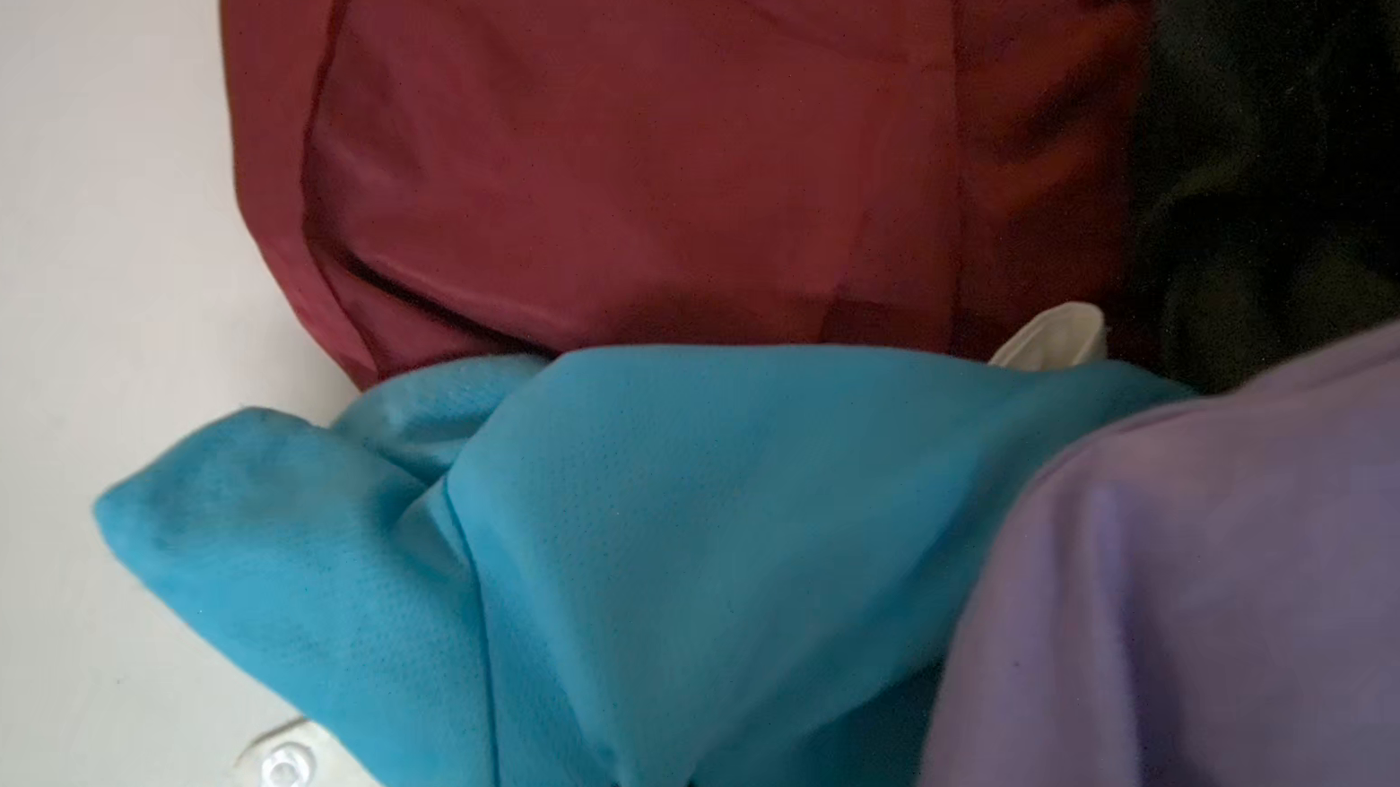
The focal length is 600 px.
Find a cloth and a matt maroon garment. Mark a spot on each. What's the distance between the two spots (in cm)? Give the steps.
Cloth: pixel (1311, 152), depth ≈ 13.0 cm
Matt maroon garment: pixel (552, 152), depth ≈ 14.1 cm
Offset in the image plane ≈ 16.6 cm
Depth offset = 14.1 − 13.0 = 1.1 cm
Straight-line distance = √(offset in the image plane² + depth offset²) = √(16.6² + 1.1²) = 16.6 cm
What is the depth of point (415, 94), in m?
0.14
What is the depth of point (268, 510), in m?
0.10
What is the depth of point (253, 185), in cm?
12.6
